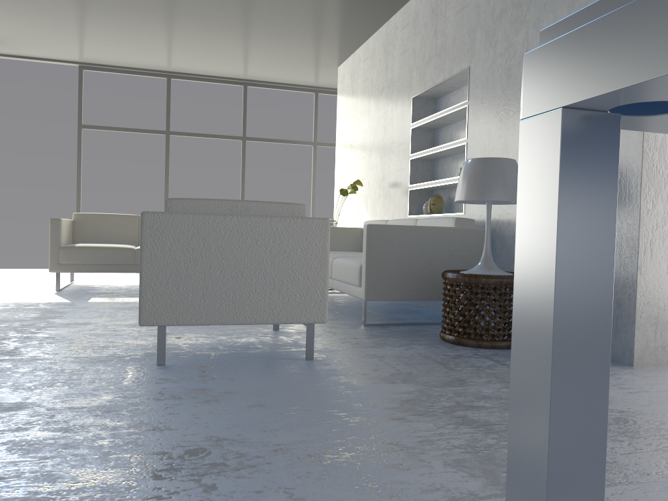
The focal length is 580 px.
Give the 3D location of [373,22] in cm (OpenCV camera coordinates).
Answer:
(37, -211, 536)

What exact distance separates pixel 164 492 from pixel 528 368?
76 cm

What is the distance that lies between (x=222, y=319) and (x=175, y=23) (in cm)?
423

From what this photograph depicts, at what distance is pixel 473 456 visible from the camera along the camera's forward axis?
1401mm

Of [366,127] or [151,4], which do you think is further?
[366,127]

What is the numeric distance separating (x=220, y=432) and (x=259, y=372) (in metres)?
0.67

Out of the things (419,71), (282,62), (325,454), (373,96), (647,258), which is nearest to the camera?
(325,454)

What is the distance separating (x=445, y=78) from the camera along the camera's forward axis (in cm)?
419

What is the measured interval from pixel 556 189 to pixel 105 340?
7.86ft

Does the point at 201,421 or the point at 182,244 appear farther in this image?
the point at 182,244

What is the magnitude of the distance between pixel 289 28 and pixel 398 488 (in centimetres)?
514

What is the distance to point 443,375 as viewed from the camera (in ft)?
7.26

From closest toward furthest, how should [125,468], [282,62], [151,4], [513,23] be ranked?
[125,468], [513,23], [151,4], [282,62]

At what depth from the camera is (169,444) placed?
142 cm

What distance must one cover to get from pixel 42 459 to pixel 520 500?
1036 millimetres

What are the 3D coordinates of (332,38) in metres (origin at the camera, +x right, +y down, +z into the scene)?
(-0.02, -2.14, 5.85)

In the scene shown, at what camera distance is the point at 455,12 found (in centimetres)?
406

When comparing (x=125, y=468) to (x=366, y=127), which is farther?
(x=366, y=127)

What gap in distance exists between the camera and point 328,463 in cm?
133

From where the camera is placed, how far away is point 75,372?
2099 millimetres

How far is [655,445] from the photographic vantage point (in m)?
1.52

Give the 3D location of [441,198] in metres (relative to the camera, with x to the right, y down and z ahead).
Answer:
(0.83, -0.40, 4.50)

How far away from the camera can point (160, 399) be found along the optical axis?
1793 mm
